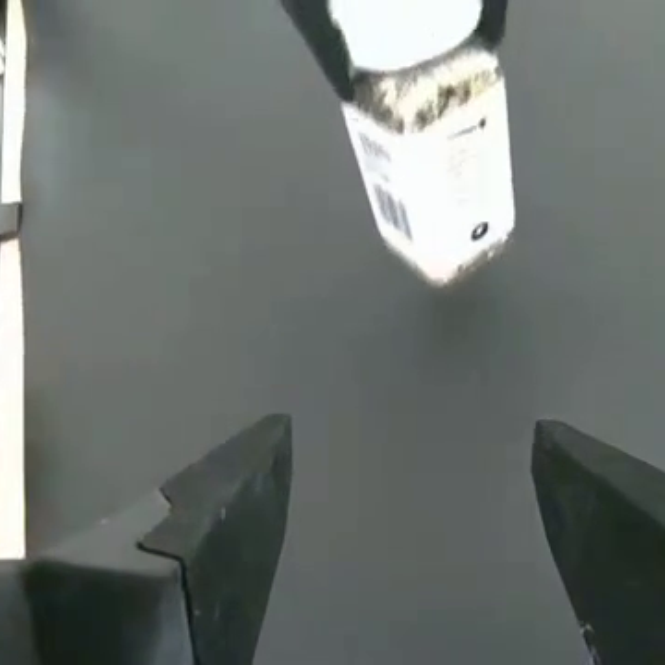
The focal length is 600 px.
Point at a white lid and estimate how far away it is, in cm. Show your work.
Location: (398, 30)
Endpoints: (344, 36), (468, 36)
Apparent size = 468 − 344 = 124 px
Actual size ≈ 3.5 cm
Distance = focal length × actual size / apparent size = 600 × 3.5 / 124 = 16.9 cm
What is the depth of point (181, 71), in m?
0.395
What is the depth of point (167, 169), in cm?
36.1
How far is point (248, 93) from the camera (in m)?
0.372
